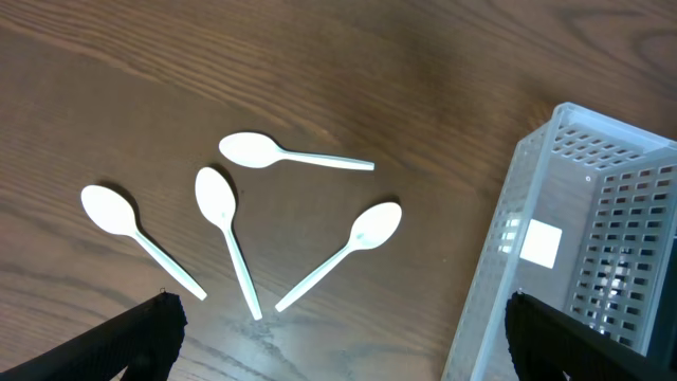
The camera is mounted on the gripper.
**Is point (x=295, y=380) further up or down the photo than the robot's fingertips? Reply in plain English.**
In the photo, point (x=295, y=380) appears further down.

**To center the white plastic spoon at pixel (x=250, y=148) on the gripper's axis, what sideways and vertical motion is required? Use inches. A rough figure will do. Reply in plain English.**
Move the gripper 4 in to the left and 2 in down.

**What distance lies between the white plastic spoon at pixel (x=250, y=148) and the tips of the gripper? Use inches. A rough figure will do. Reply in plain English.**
Roughly 12 in.

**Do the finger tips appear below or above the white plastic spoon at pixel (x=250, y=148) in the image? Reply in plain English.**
In the image, the finger tips are below the white plastic spoon at pixel (x=250, y=148).

